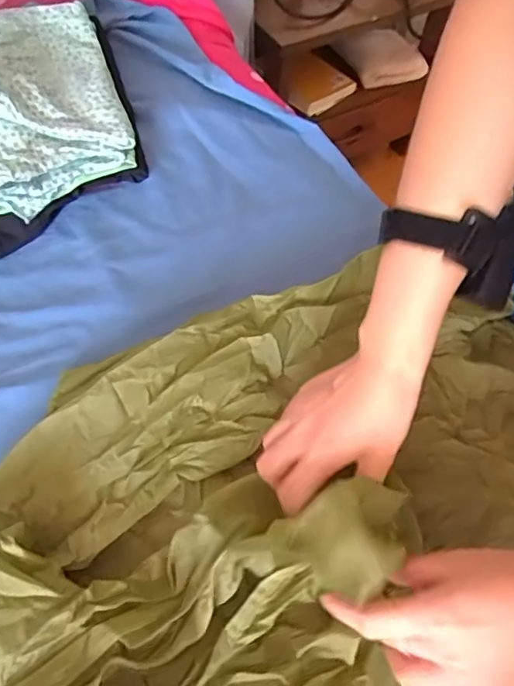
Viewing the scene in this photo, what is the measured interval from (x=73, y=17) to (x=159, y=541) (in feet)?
2.024

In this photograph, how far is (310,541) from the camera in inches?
13.60

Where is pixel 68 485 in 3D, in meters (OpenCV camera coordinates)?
(-0.141, 0.106, 0.434)

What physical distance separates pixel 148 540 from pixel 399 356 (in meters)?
0.226

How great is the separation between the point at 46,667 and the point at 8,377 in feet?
0.769

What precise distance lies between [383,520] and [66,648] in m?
0.215

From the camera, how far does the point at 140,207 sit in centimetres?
60.5

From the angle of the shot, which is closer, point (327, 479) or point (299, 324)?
point (327, 479)

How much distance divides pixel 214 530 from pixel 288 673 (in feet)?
0.302

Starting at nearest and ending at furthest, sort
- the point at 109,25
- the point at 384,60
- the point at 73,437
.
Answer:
the point at 73,437
the point at 109,25
the point at 384,60

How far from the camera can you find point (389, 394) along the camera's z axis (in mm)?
386

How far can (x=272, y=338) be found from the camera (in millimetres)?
477

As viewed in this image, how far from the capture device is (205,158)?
644 mm

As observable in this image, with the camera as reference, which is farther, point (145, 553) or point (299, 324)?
point (299, 324)

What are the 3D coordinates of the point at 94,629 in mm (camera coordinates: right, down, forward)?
(-103, 180, 375)

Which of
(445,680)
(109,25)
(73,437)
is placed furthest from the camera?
(109,25)

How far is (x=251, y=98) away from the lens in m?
0.704

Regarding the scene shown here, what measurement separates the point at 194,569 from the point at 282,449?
0.322 ft

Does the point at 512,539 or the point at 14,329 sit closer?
the point at 512,539

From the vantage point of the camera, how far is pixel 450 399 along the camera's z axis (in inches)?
18.98

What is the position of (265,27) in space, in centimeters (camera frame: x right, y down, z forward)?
(1.9, -71.1, 124.7)

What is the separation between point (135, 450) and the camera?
17.25 inches

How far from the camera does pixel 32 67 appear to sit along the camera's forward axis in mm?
616
